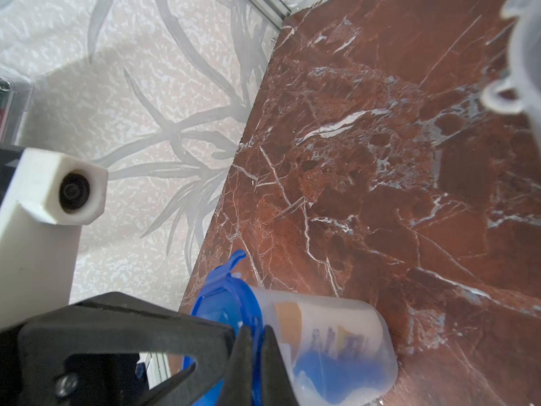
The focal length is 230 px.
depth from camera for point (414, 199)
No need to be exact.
Close to 21 cm.
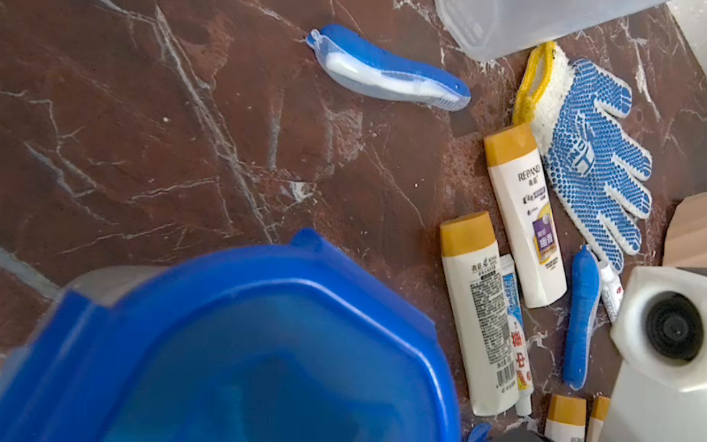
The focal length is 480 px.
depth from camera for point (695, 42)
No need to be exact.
Close to 55 cm.
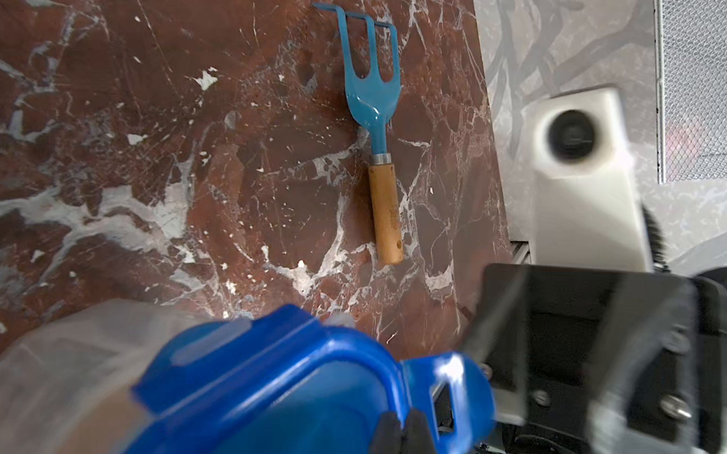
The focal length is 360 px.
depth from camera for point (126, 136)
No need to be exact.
Close to 19 cm.
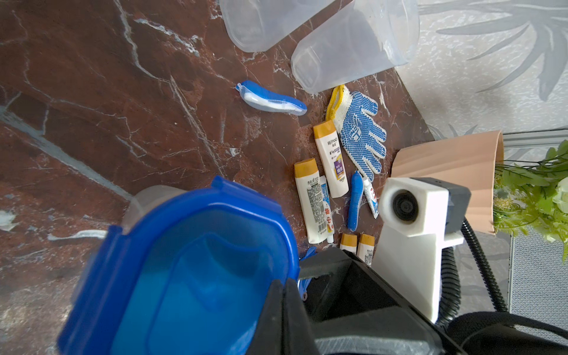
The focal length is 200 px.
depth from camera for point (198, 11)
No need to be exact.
Close to 21 cm.
